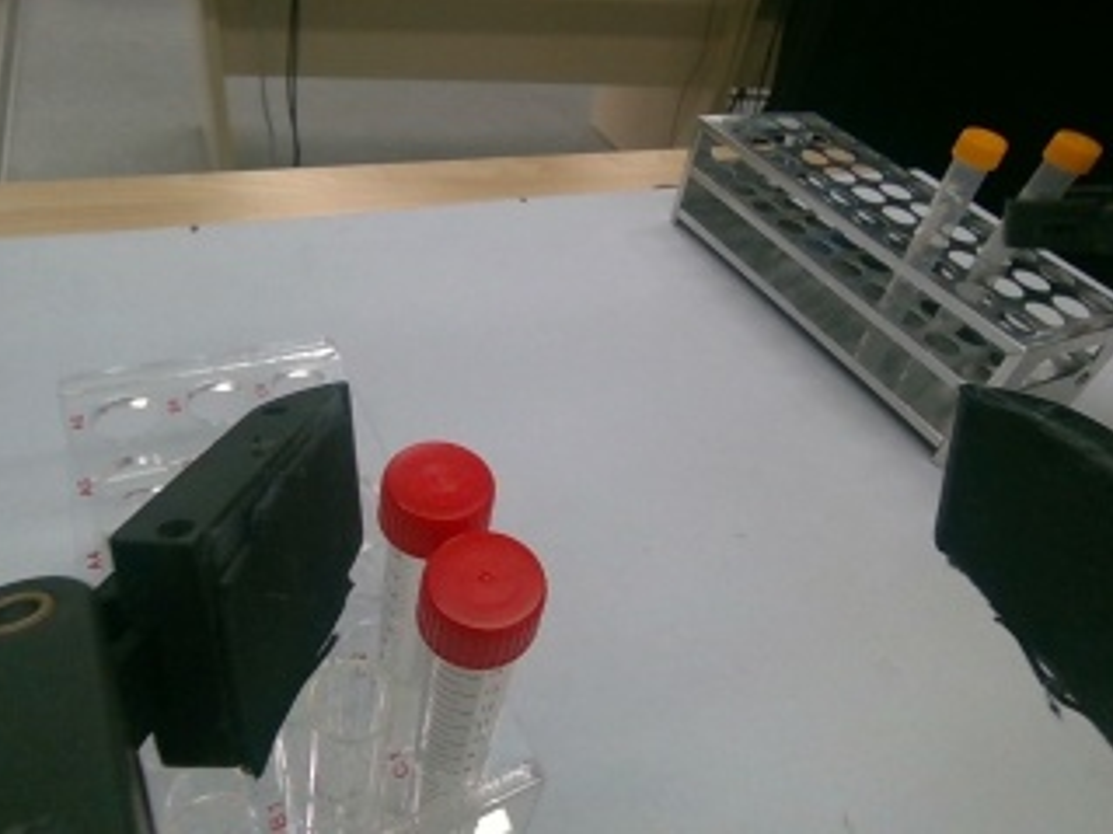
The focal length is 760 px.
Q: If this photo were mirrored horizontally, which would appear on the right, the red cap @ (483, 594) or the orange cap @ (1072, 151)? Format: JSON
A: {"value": "the red cap"}
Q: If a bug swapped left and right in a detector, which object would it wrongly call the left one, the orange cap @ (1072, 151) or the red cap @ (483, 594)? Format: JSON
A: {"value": "the orange cap"}
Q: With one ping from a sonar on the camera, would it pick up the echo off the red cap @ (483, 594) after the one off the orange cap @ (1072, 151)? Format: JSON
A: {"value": "no"}
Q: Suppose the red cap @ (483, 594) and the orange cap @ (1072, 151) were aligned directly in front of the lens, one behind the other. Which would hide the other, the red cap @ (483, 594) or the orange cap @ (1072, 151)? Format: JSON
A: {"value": "the red cap"}
